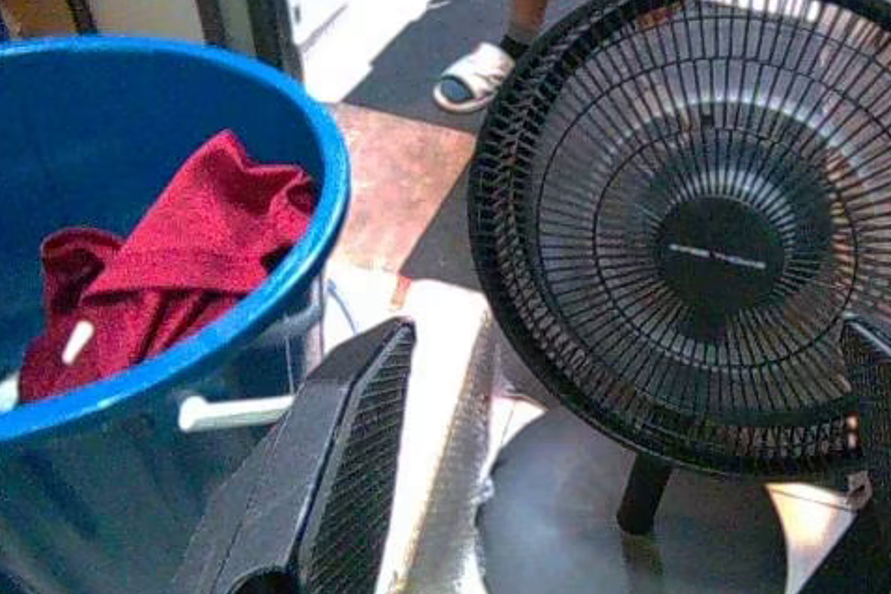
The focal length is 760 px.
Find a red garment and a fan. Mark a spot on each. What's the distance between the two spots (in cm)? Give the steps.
Red garment: pixel (228, 217), depth ≈ 44.8 cm
Fan: pixel (742, 154), depth ≈ 44.7 cm
Offset across the image ≈ 30.4 cm
Depth offset = 44.8 − 44.7 = 0.1 cm
Distance = √(offset across the image² + depth offset²) = √(30.4² + 0.1²) = 30.4 cm
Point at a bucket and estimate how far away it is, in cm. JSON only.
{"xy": [79, 490], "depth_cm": 33.7}
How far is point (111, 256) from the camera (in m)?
0.434
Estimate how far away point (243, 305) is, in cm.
33.6
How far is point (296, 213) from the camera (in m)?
0.433
